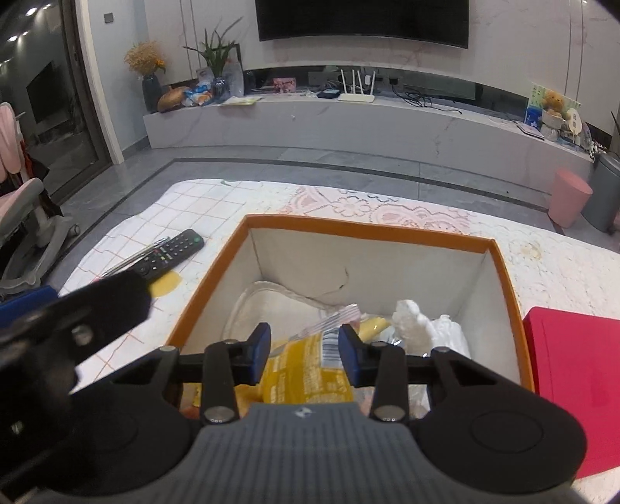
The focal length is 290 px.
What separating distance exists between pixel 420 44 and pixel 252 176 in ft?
3.935

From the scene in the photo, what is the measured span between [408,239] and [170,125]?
212.8cm

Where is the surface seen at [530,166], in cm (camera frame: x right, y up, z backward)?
(121.4, 51.7, -116.4)

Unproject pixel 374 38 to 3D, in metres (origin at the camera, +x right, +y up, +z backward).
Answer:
(0.376, 1.236, -1.230)

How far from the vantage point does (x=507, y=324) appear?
0.516 ft

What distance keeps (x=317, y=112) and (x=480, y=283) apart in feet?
4.875

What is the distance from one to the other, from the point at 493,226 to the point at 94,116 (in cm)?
250.9

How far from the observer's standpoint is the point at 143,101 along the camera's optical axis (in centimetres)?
185.8

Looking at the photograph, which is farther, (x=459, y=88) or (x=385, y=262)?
(x=459, y=88)

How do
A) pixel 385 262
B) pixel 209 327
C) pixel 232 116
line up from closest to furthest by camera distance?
pixel 209 327 < pixel 385 262 < pixel 232 116

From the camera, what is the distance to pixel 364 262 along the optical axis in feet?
0.822

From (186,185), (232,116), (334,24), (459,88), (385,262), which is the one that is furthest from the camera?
(232,116)

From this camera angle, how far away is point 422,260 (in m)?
0.235

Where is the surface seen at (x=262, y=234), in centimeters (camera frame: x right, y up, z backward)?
(-3.8, 2.4, -25.0)

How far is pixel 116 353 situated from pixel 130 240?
0.218 m

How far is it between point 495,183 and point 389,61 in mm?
892

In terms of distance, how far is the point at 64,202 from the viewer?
1547 millimetres

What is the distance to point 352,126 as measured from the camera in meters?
1.437

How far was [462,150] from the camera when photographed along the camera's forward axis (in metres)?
1.295

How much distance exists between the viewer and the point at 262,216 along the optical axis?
0.778 ft

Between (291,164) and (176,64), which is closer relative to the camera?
(291,164)

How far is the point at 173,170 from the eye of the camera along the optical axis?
1.595 m

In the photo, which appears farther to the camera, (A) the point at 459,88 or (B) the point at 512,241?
(A) the point at 459,88
